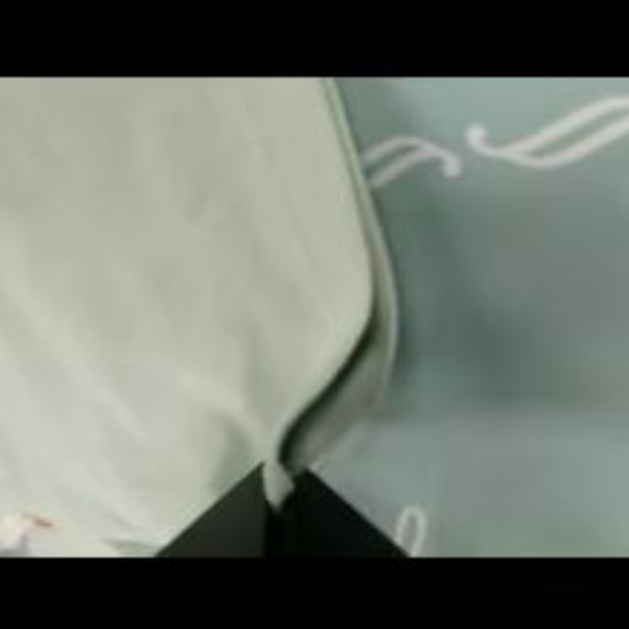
Please report the distance between the lens and the point at (450, 501). 16.6 cm
Please report the distance between the lens and the point at (155, 107). 14.6 cm
Please report the distance between the lens and the point at (573, 347). 13.1 cm
Please report the distance between the lens and the point at (544, 347). 13.4 cm
Please report the distance between the lens and the point at (287, 164). 14.0 cm
Please report the distance between the lens and the point at (224, 201). 15.2 cm
